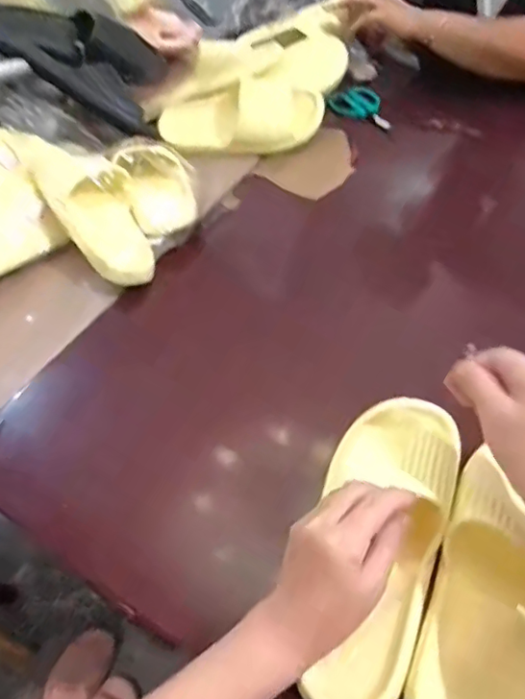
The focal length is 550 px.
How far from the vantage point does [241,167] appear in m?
0.88

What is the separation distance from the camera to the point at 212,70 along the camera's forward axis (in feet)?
2.92

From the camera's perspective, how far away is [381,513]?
14.80 inches

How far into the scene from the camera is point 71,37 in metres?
0.87

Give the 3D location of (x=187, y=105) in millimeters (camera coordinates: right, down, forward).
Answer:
(-123, -405, 903)

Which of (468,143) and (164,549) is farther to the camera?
(164,549)

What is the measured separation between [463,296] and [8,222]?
73.3 centimetres

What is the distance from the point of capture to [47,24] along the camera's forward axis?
856 millimetres

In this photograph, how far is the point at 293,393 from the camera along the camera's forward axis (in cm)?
133.4

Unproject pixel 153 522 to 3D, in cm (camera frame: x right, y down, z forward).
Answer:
(-25.5, 40.5, 127.5)

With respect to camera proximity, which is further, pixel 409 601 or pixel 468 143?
pixel 468 143

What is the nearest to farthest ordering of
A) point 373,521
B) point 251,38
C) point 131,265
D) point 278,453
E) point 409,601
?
point 373,521
point 409,601
point 131,265
point 251,38
point 278,453

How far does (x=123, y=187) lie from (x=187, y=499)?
0.84m

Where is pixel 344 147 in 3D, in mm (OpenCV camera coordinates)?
(129, -318, 859)

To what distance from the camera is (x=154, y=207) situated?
746 mm

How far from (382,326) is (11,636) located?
3.402 feet

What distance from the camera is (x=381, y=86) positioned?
1.02m

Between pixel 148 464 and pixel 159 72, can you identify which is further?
pixel 148 464

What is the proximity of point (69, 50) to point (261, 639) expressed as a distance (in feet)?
2.95

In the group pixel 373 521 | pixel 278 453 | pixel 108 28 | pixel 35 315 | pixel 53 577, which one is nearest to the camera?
pixel 373 521

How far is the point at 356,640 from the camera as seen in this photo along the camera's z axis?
1.353 ft

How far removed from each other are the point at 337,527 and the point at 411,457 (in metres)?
0.14

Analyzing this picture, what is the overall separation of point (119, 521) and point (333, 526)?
1011 mm
